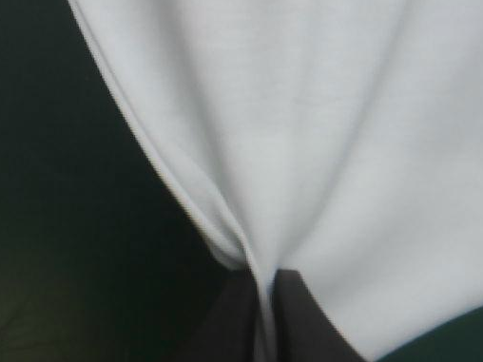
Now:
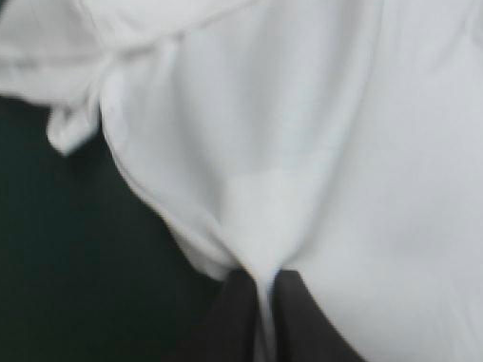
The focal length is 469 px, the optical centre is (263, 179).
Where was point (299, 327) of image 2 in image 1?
on the gripper
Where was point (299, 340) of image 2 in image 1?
on the gripper
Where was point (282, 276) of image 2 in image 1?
on the gripper
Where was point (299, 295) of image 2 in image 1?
on the gripper
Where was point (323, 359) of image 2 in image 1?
on the gripper
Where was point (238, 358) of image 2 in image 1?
on the gripper
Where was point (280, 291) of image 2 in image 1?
on the gripper
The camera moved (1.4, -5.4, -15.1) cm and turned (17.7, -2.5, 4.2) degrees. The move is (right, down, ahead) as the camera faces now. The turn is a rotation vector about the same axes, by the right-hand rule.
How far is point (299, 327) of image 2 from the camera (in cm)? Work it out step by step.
Match in image 1: it moves with the camera, so can't triangulate
Depth: about 8.8 cm
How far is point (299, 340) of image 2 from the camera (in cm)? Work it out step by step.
Match in image 1: it moves with the camera, so can't triangulate
Depth: about 8.3 cm
